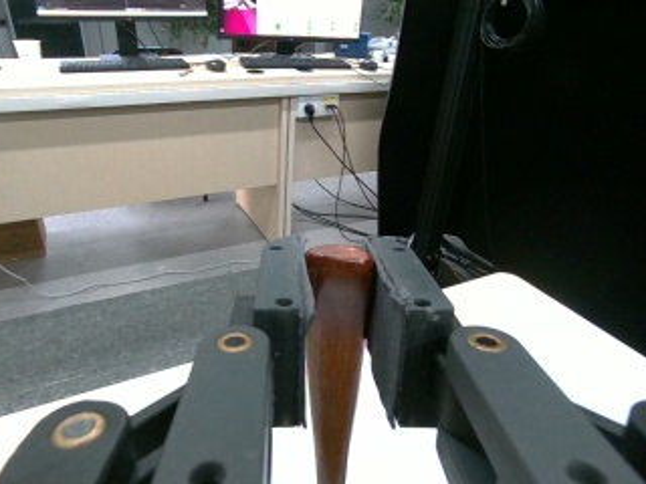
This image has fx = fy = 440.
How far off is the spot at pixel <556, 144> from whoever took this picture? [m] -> roughly 1.270 m
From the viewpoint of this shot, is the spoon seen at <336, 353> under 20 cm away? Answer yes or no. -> yes
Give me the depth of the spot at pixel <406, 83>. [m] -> roughly 1.479 m
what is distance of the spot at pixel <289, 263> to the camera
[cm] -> roughly 9.3 cm
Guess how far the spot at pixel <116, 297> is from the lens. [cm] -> roughly 157.5 cm
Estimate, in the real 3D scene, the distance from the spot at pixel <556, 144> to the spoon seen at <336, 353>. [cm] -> roughly 138.0 cm
